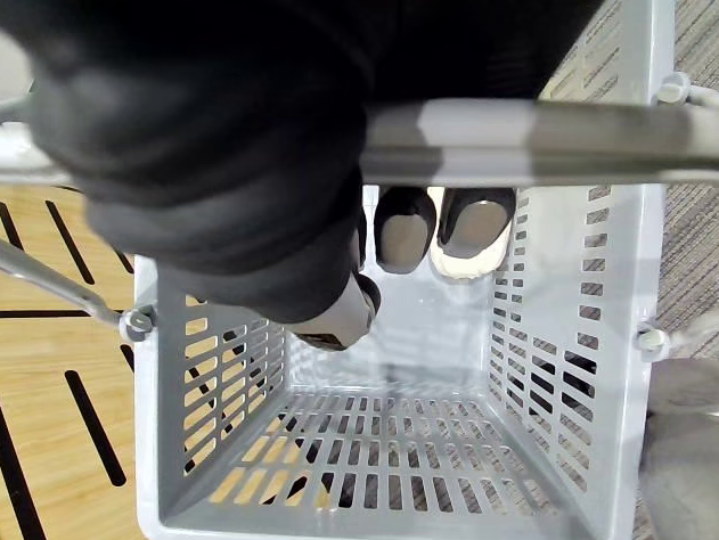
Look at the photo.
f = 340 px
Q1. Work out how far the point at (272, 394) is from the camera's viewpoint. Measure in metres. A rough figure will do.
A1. 0.33m

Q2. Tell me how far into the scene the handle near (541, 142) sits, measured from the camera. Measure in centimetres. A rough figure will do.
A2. 6cm

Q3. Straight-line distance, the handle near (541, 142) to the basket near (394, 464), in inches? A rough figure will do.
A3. 10in

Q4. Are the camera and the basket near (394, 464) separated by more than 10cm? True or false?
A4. True

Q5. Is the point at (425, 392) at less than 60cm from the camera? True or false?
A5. True

